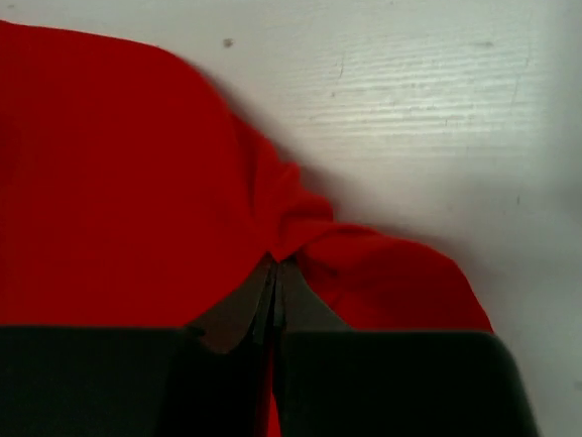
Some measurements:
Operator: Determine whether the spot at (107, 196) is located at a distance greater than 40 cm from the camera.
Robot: nope
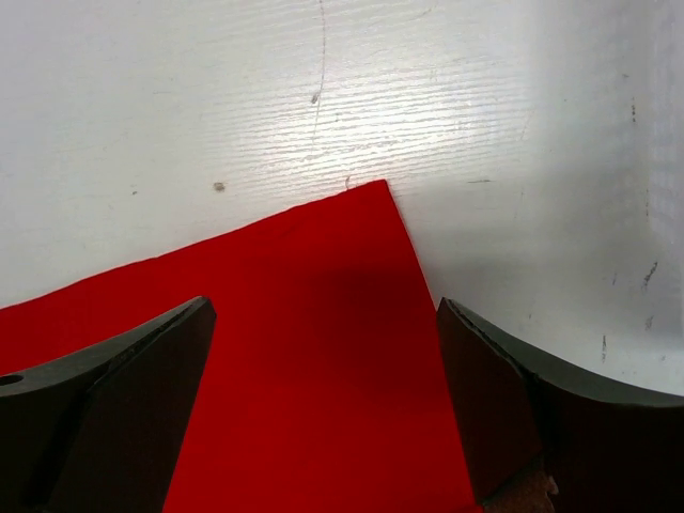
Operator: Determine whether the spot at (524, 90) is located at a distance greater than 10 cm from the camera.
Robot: yep
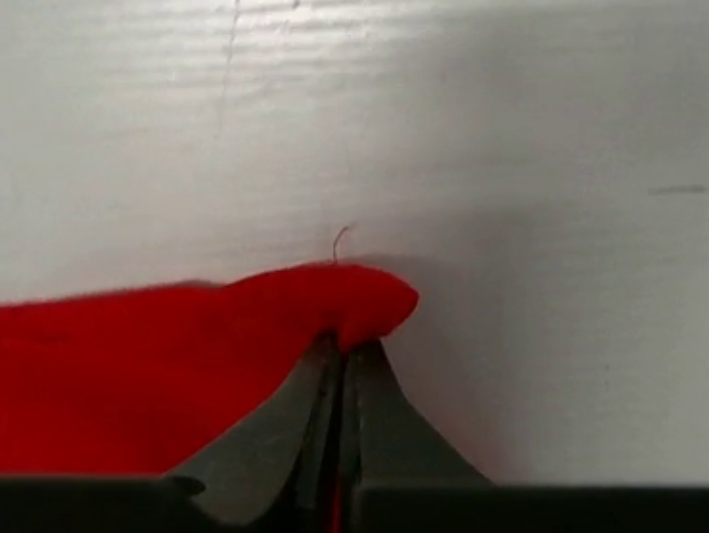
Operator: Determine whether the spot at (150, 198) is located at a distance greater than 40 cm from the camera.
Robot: nope
